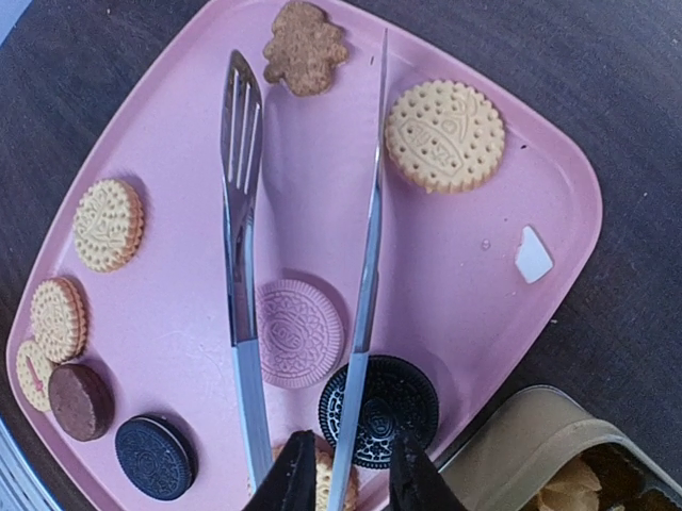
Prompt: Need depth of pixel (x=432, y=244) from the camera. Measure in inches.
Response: 5.5 in

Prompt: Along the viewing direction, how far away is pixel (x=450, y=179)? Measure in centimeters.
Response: 13.0 cm

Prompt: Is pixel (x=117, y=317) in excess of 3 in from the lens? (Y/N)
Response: Y

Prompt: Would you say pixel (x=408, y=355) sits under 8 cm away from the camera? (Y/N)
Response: N

